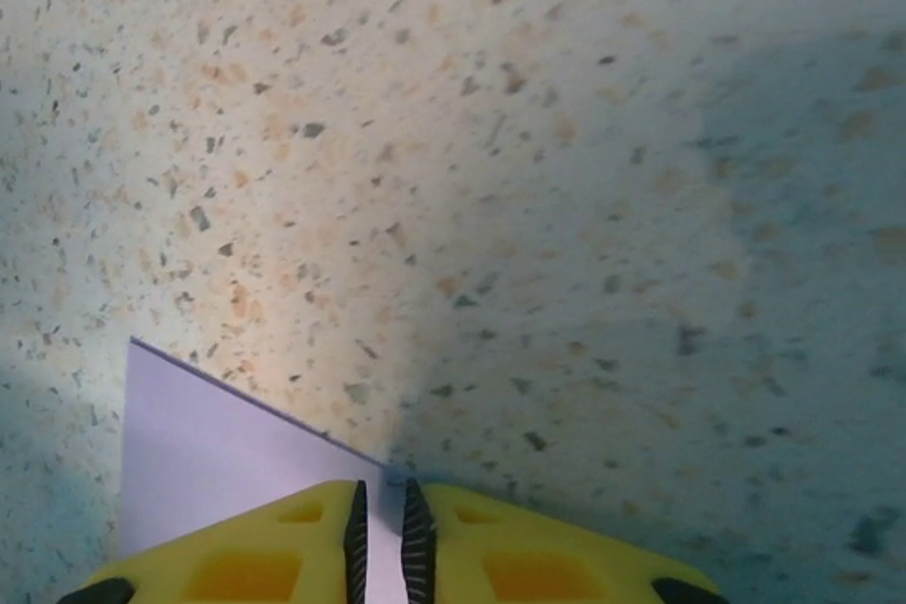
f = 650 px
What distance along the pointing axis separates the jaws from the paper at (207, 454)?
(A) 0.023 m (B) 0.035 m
A
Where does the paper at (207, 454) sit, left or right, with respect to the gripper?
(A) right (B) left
B
